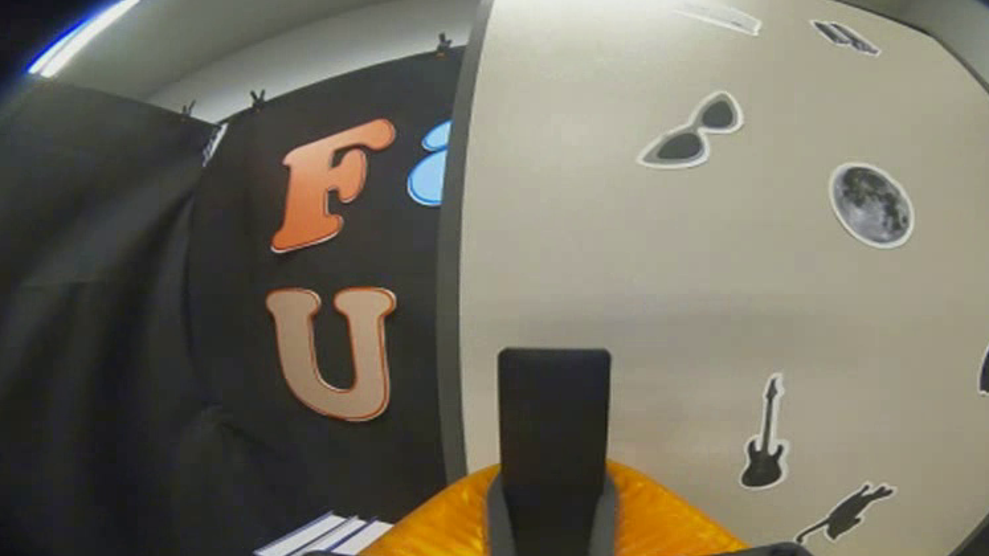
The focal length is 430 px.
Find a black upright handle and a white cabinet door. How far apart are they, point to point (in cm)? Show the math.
Black upright handle: at (554, 411), depth ≈ 12.4 cm
White cabinet door: at (752, 291), depth ≈ 16.8 cm
Difference across the image ≈ 9.5 cm
Depth difference = 16.8 − 12.4 = 4.4 cm
Straight-line distance = √(difference across the image² + depth difference²) = √(9.5² + 4.4²) = 10.5 cm
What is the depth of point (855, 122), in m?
0.156
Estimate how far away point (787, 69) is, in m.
0.162
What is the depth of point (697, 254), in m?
0.171
